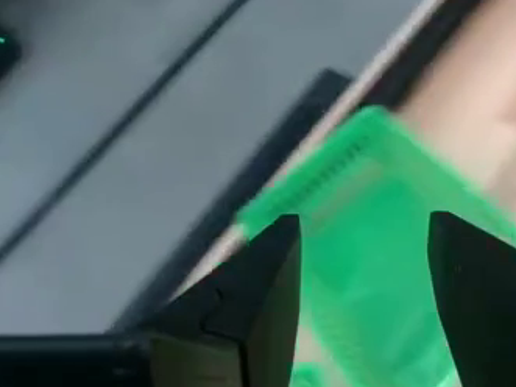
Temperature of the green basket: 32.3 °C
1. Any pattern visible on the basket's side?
Yes, there's a row of small dark slots or holes near the rim.
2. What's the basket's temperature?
32.3 °C
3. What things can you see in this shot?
A green plastic basket, black gripper fingers, a grey panelled surface with a dark edge, and a pale tan surface.
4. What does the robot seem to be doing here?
The gripper seems to be moving over or toward a green basket, but the blur makes the exact task unclear.
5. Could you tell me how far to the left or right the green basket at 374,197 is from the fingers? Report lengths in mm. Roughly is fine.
30 mm to the right
